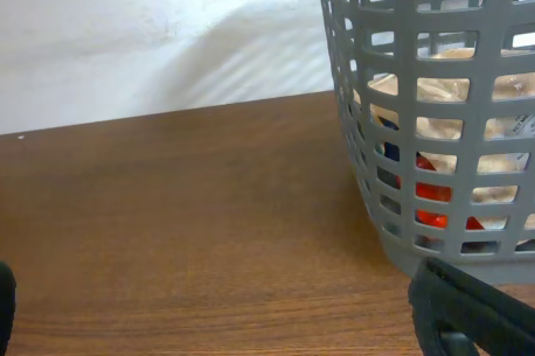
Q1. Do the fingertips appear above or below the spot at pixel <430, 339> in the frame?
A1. The fingertips appear above the spot at pixel <430, 339> in the frame.

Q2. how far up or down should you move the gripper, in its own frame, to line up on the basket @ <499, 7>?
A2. The up/down move of the end effector in its own frame that lines it up with the basket @ <499, 7> is 0.056m up.

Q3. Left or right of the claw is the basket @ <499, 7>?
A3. With respect to the fingers, the basket @ <499, 7> is located on the right.

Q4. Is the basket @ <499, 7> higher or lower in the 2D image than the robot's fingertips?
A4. The basket @ <499, 7> is higher in the 2D image.

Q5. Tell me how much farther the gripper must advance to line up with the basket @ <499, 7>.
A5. The remaining forward travel before the fingers are even with the basket @ <499, 7> is 0.091m.

